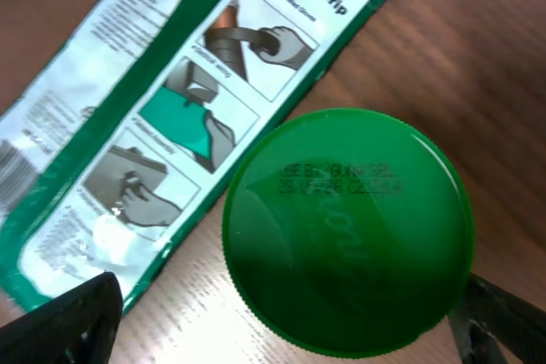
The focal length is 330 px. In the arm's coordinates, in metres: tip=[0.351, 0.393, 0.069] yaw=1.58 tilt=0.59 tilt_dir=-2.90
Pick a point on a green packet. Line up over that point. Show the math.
Green packet: pixel (96, 170)
Going straight down, the gripper lands at: (276, 300)
Error right in the picture ≈ -0.106 m
Error up in the picture ≈ 0.050 m
Picture right, in the arm's axes = (cos(yaw), sin(yaw)) = (cos(1.58), sin(1.58)) = (-0.009, 1.000)
Picture up, in the arm's axes = (-sin(yaw), cos(yaw)) = (-1.000, -0.009)
Move = error right · picture right + error up · picture up = -0.106 · (-0.009, 1.000) + 0.050 · (-1.000, -0.009) = (-0.049, -0.106) m
Target = tip + move = (0.351, 0.393) + (-0.049, -0.106) = (0.302, 0.287) m
Distance to move = √((-0.049)² + (-0.106)²) = 0.117 m
Already lined up (within 0.02 m)? 0.117 ≥ 0.02, so no
